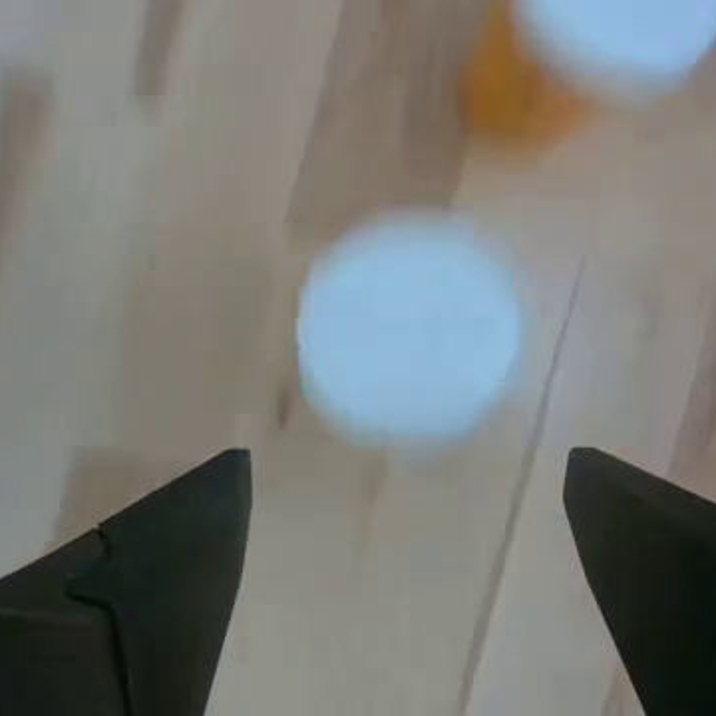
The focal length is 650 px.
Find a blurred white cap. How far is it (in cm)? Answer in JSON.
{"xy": [410, 327], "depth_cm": 12.4}
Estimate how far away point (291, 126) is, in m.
0.19
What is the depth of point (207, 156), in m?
0.18
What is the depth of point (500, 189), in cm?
19.2
